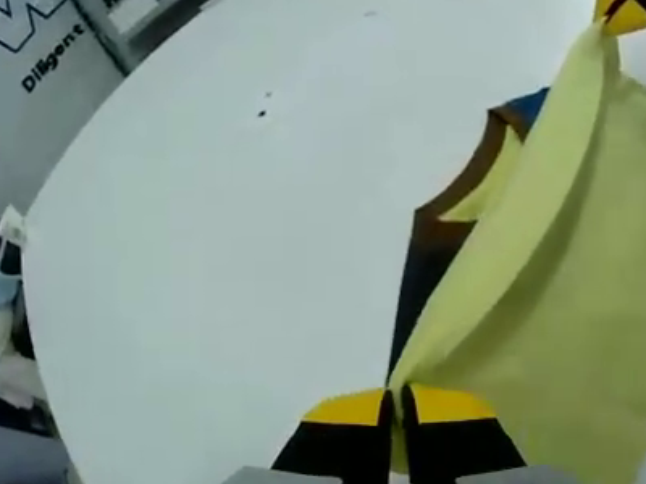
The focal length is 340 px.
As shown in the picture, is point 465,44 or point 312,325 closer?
point 312,325

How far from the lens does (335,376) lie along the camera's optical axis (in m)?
0.212

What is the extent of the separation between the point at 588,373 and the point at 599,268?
68 mm

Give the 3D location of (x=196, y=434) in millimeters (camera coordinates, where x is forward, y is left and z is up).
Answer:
(228, 109, -149)

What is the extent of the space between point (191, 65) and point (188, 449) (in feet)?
1.907

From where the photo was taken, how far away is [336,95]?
1.107 ft

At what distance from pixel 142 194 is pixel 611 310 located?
18.85 inches

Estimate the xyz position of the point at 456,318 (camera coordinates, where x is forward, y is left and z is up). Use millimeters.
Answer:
(133, -55, -33)

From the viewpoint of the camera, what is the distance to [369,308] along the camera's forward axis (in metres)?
0.224

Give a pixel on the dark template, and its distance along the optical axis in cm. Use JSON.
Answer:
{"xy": [427, 255], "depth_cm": 21.9}

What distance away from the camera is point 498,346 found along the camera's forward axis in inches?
6.59

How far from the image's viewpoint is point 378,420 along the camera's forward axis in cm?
8.8

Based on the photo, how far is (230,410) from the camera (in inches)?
8.96

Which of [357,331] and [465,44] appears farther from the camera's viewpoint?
[465,44]

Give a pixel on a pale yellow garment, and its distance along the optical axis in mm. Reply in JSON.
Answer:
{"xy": [574, 265], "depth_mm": 170}

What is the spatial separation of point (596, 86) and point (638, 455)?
0.836ft

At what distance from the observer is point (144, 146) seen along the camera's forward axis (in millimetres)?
451

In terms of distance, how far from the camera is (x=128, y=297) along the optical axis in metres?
0.320

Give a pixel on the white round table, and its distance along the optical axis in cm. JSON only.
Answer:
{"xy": [217, 216], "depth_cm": 31.7}

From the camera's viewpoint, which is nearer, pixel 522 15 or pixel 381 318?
pixel 381 318
